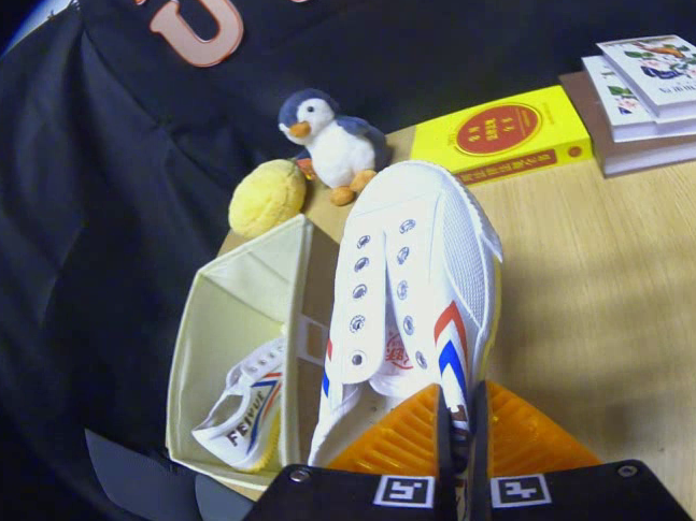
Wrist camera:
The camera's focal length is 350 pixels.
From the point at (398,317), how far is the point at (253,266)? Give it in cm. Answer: 27.3 centimeters
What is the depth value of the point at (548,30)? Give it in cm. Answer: 44.8 centimeters
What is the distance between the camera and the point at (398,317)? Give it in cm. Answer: 15.1 centimeters
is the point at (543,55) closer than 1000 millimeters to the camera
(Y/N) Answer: Y
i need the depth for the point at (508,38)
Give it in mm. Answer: 498 millimeters
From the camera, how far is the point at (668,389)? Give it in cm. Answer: 18.0 centimeters
